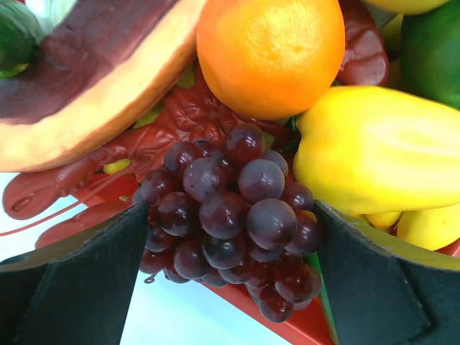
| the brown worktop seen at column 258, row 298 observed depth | brown worktop not found |
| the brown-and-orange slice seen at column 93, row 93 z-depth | 17 cm |
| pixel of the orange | column 269, row 51 |
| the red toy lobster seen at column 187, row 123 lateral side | left |
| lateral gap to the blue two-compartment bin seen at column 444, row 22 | no blue two-compartment bin visible |
